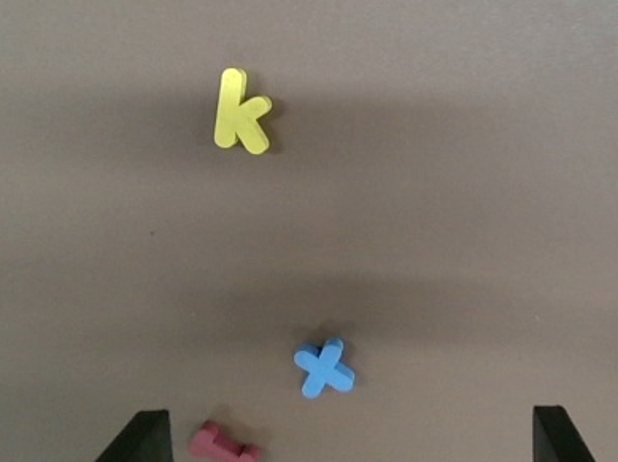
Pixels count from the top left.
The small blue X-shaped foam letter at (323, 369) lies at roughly 279 millimeters from the camera.
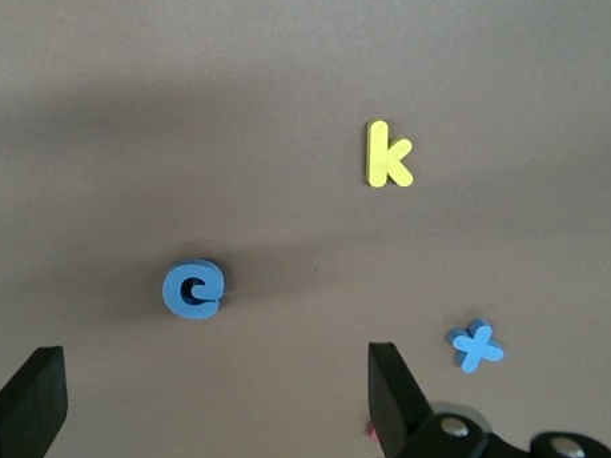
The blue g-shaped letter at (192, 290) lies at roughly 266 millimeters from the camera.
